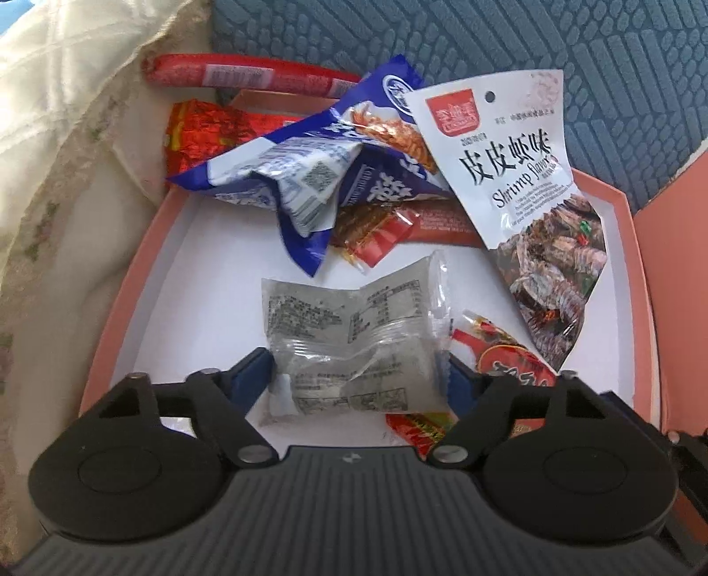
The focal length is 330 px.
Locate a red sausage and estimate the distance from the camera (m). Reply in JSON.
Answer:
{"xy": [247, 78], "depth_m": 0.154}

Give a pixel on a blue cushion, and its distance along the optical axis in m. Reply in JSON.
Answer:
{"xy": [575, 67], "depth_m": 0.140}

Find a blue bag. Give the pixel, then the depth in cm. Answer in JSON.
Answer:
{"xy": [309, 177], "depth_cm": 14.4}

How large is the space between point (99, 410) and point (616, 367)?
28.1 centimetres

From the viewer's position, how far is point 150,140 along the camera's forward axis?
144mm

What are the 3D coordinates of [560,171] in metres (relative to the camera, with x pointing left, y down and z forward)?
(-0.143, -0.077, 0.189)

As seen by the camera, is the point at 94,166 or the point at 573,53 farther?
the point at 573,53

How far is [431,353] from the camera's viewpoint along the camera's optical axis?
0.143 m

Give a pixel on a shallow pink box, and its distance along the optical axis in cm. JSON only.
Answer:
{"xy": [132, 284], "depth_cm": 14.7}

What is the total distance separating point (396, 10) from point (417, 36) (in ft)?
0.076

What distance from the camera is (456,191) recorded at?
171 mm

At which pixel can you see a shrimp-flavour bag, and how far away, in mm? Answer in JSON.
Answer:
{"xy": [522, 200], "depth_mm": 176}

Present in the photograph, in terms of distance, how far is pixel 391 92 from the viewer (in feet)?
0.632

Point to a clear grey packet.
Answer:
[354, 346]

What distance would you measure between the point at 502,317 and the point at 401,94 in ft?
0.518

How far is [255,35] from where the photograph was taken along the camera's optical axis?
161 millimetres

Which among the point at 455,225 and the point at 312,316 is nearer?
the point at 312,316

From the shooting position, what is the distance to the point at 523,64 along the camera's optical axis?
0.516 feet

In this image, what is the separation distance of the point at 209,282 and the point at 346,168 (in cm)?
9.9

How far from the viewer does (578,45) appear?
12.6 cm

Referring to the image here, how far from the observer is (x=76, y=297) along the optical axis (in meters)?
0.114

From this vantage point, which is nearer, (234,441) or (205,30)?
(234,441)

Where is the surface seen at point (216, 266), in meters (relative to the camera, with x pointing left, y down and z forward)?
(0.081, -0.009, 0.180)
